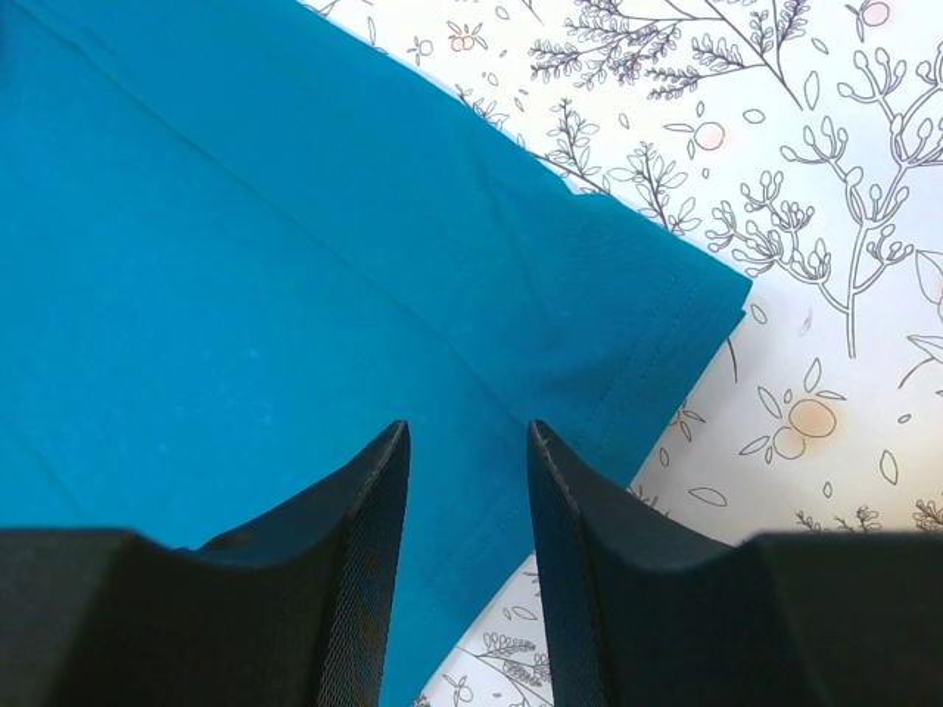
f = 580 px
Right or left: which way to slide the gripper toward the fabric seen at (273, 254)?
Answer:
left
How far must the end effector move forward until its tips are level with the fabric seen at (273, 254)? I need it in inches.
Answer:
4.0
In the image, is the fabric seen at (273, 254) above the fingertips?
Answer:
yes
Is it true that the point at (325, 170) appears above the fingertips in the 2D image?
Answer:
yes
